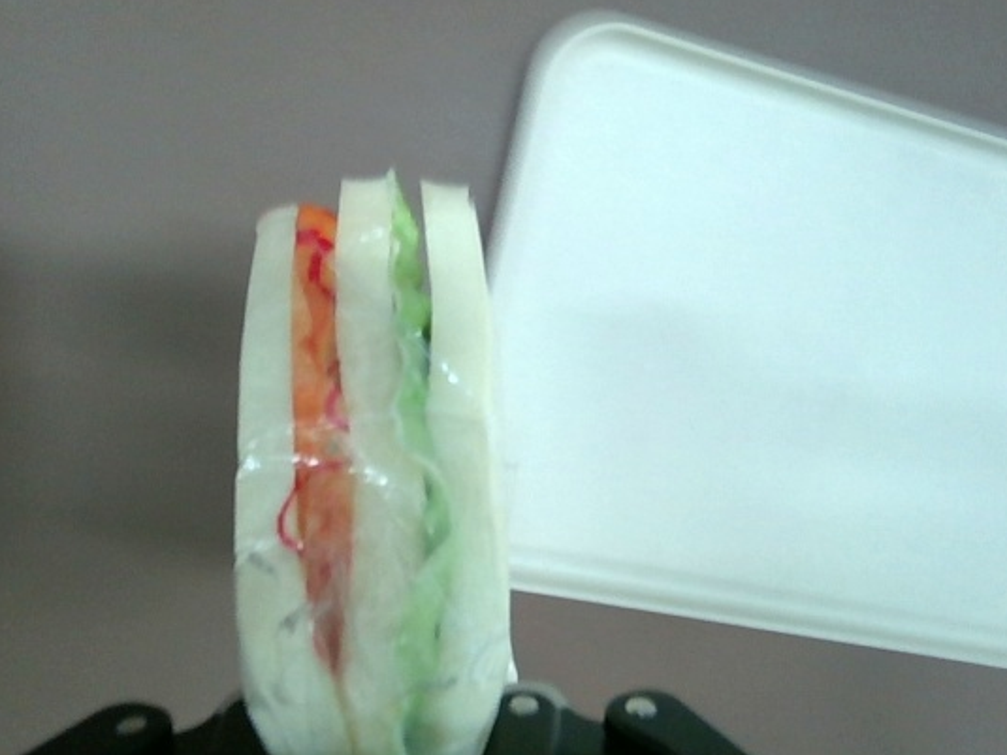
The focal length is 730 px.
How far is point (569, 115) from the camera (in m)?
0.332
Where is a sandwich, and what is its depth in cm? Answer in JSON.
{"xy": [371, 522], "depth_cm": 9.7}
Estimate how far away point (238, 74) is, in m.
0.314
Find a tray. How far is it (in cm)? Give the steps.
Location: (795, 353)
Edge pixels: (763, 628), (848, 90)
Apparent span = sqrt((848 - 763)**2 + (628 - 90)**2) = 545 px
Real span ~ 27.6 cm
Depth = focal length * real span / apparent span = 730 * 27.6 / 545 = 37.0 cm
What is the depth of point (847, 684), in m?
0.402
